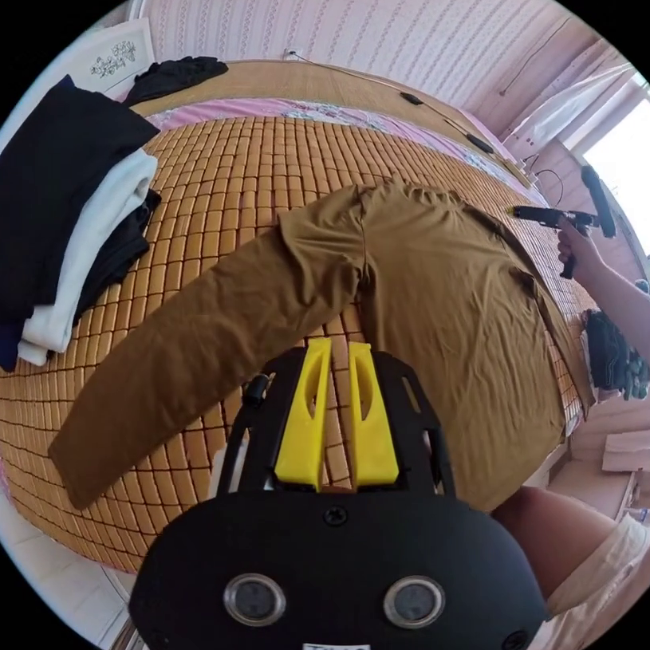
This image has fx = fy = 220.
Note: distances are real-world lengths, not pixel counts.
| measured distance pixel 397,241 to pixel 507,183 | 97.8 centimetres. |
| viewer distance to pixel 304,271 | 30.8 centimetres. |
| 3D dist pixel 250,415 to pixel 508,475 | 47.1 centimetres. |
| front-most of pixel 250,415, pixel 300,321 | Pixel 250,415. |
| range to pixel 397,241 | 37.0 centimetres. |
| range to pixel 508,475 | 26.3 centimetres. |
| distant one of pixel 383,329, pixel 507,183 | Pixel 507,183. |
